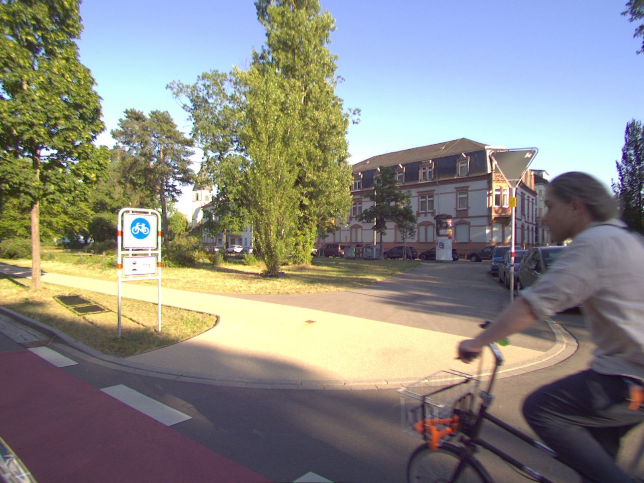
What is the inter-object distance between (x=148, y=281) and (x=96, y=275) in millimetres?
4897

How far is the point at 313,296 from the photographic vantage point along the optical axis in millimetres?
10904

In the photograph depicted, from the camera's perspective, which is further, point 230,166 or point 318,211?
point 230,166

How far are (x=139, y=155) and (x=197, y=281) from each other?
48.5 m

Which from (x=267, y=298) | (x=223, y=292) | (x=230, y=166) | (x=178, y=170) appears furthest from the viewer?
(x=178, y=170)

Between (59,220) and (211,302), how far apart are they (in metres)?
38.2

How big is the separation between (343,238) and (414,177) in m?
14.5

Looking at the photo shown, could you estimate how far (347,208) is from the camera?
71.2 ft

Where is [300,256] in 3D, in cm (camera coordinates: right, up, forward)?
(-122, -80, 2227)

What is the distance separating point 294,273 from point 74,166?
29.5 ft

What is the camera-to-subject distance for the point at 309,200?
21873 mm

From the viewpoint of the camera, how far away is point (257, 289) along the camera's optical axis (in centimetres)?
1232

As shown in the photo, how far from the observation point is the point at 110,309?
948 centimetres

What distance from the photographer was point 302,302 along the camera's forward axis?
9706 mm

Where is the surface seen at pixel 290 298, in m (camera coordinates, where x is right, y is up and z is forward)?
(-0.83, -1.43, 10.40)

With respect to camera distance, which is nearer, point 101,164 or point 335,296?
point 335,296

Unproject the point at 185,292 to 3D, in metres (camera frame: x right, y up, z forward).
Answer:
(-4.05, -1.48, 11.75)

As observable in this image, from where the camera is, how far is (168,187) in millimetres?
64012

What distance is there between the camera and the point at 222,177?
1786 inches

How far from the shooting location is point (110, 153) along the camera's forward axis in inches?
508

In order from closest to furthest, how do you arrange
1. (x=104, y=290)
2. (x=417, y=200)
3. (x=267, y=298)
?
(x=267, y=298) → (x=104, y=290) → (x=417, y=200)

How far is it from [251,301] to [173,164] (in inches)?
2372
